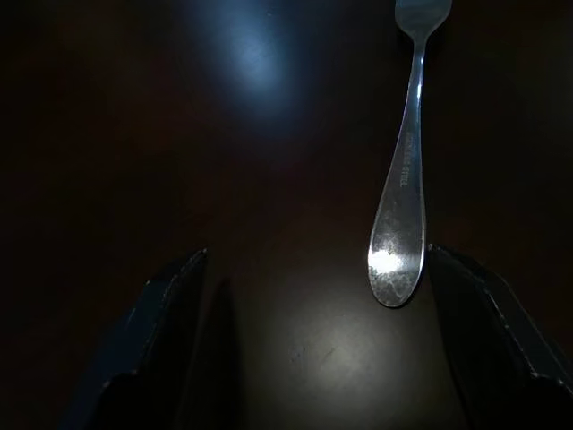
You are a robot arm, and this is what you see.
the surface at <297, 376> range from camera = 10.6 cm
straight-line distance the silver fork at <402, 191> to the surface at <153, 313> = 8.4 cm
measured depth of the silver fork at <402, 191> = 12.1 cm
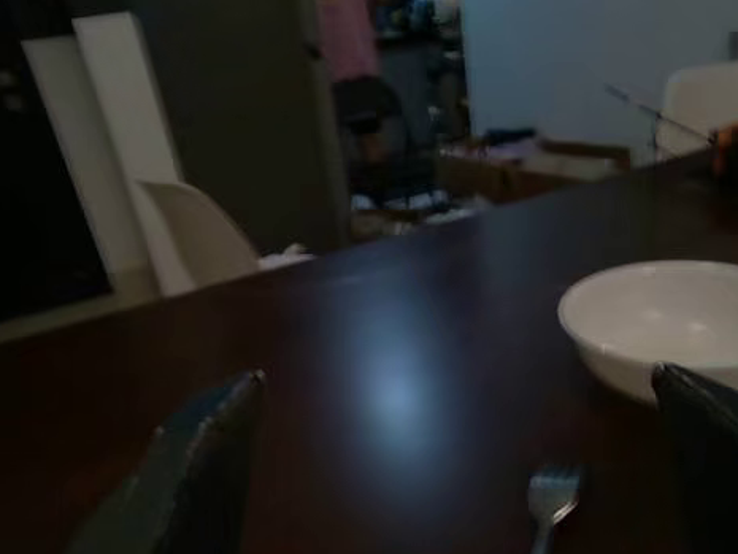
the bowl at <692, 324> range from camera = 41.1 cm
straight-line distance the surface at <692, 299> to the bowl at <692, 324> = 1.9 cm
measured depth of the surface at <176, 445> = 8.4 cm
